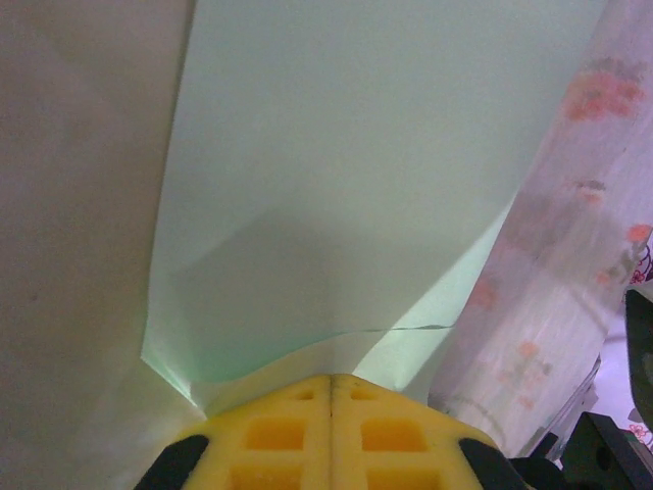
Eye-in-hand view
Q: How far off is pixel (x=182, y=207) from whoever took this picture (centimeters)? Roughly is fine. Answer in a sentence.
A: In this image, the depth of pixel (x=182, y=207) is roughly 5 centimeters.
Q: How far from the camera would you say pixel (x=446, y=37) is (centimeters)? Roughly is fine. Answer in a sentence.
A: The camera sees pixel (x=446, y=37) at a depth of 8 centimeters.
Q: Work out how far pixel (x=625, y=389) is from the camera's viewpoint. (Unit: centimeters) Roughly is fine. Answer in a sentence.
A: Looking through the camera, pixel (x=625, y=389) is about 58 centimeters away.
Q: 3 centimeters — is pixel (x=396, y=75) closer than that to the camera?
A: nope
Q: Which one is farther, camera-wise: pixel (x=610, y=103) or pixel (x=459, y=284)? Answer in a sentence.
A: Seen from the camera, of pixel (x=610, y=103) and pixel (x=459, y=284) the further one is pixel (x=610, y=103).
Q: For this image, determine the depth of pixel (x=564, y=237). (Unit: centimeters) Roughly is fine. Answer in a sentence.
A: Looking through the camera, pixel (x=564, y=237) is about 20 centimeters away.
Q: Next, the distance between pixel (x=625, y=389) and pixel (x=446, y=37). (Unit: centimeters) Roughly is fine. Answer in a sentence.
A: A straight line from pixel (x=625, y=389) to pixel (x=446, y=37) would be 70 centimeters long.
